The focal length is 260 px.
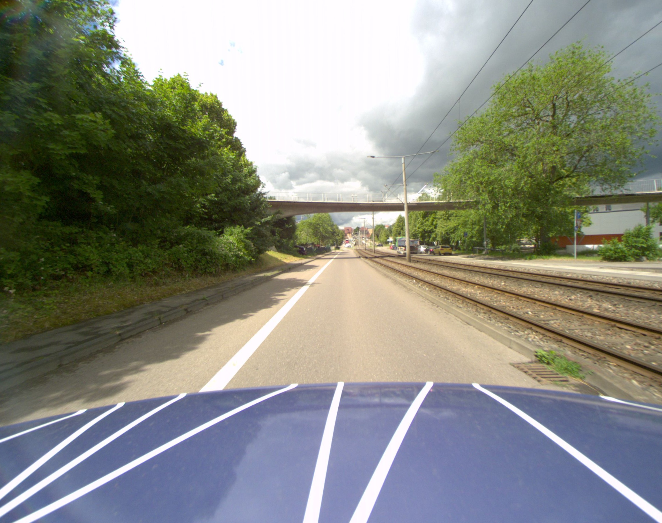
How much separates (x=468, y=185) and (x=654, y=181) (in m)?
17.3

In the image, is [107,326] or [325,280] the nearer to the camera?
[107,326]

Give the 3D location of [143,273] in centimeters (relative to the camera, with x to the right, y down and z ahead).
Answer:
(-590, 35, 859)

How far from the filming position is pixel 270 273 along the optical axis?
669 inches

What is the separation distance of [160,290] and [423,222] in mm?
50885

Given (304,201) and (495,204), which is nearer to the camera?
(495,204)

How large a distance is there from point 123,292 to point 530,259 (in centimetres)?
2892

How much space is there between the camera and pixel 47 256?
20.5 ft

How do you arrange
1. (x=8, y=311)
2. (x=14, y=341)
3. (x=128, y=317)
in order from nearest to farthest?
(x=14, y=341)
(x=8, y=311)
(x=128, y=317)

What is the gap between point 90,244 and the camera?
760 cm

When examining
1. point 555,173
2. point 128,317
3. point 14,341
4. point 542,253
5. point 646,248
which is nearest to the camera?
point 14,341

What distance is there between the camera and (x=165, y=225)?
9.13m

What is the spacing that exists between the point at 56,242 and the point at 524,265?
23880 millimetres

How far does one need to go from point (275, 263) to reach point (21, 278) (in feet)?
57.6

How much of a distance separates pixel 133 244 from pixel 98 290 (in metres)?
2.77

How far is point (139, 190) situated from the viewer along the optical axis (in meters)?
8.76

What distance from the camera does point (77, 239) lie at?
299 inches

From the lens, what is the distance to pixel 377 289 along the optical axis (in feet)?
34.4

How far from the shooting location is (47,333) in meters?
5.32

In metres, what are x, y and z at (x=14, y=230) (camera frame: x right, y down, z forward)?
(-5.49, -0.55, 4.79)

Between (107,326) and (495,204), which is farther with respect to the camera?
(495,204)

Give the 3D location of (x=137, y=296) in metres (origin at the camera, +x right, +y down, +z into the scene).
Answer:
(-5.69, 1.02, 8.05)

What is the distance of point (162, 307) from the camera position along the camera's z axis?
7.68m
